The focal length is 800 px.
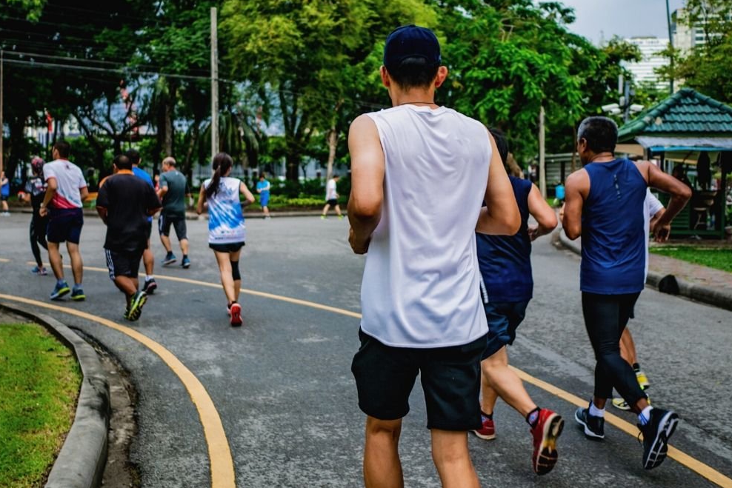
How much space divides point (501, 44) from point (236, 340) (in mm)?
22243

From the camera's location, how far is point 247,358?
269 inches

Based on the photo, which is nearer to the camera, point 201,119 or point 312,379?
point 312,379

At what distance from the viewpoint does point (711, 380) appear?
6.20 meters

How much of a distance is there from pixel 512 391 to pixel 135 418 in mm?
2503

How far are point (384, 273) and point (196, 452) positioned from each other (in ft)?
7.96

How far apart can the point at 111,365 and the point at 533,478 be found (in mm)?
3900

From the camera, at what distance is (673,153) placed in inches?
821

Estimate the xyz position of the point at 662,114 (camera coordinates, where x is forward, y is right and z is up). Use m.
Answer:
(17.18, 6.43, 2.81)

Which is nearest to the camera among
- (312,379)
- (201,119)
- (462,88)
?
(312,379)

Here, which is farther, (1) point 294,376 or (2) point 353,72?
(2) point 353,72

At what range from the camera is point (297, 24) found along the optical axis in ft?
104

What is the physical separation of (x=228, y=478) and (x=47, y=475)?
874mm

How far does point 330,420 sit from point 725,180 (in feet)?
51.4

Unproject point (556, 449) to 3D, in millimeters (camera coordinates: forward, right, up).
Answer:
(4281, 1018, -1094)

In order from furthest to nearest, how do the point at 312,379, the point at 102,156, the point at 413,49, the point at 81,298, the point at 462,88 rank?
1. the point at 102,156
2. the point at 462,88
3. the point at 81,298
4. the point at 312,379
5. the point at 413,49

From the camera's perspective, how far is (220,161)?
331 inches

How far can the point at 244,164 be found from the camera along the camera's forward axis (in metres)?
44.2

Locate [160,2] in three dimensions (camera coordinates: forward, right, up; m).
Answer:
(36.39, -9.41, 11.06)

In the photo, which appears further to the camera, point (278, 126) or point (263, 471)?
point (278, 126)

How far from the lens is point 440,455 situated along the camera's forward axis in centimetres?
267

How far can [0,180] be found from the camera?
35262 millimetres

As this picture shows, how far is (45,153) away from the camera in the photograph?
59.6 m
